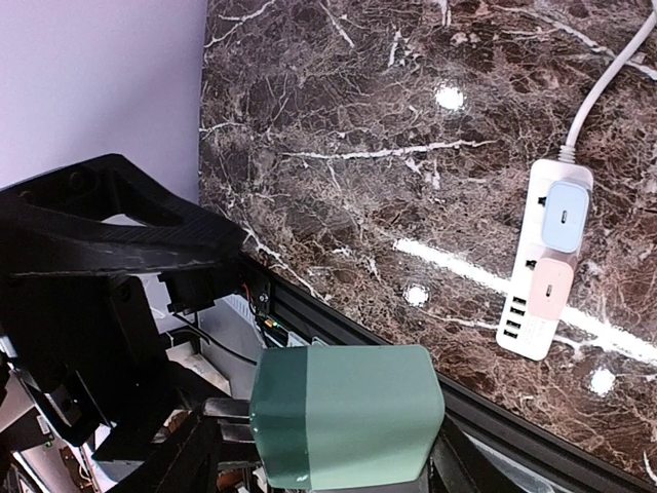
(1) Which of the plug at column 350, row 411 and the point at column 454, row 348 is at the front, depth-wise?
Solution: the plug at column 350, row 411
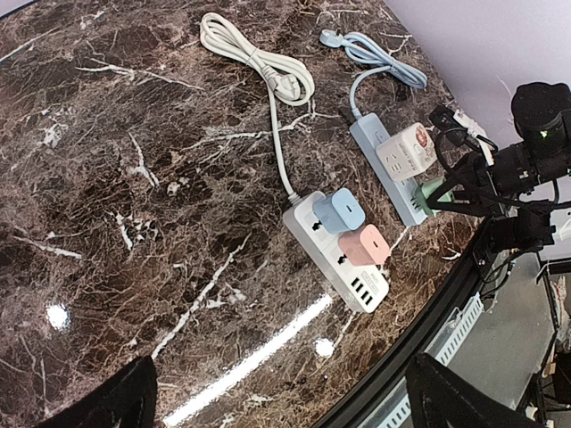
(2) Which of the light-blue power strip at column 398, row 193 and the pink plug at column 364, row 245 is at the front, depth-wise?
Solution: the pink plug
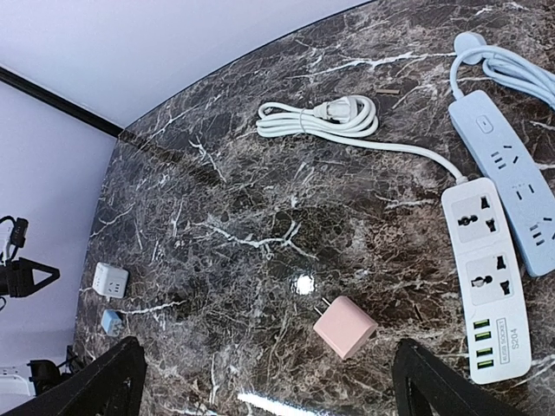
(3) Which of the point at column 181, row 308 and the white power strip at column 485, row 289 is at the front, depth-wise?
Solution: the white power strip at column 485, row 289
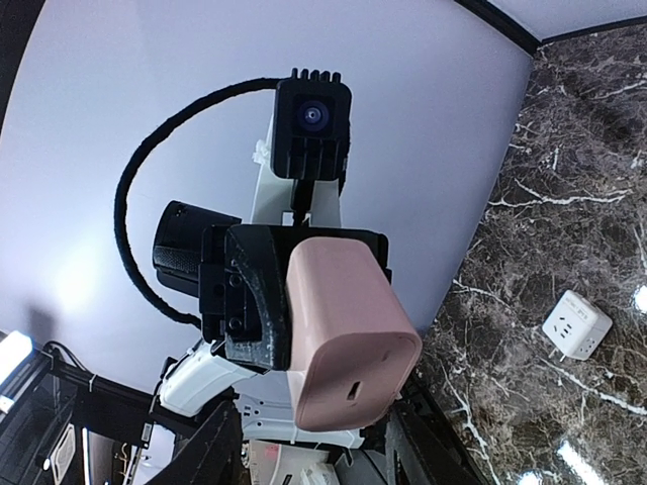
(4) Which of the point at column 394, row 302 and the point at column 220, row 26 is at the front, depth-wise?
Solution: the point at column 394, row 302
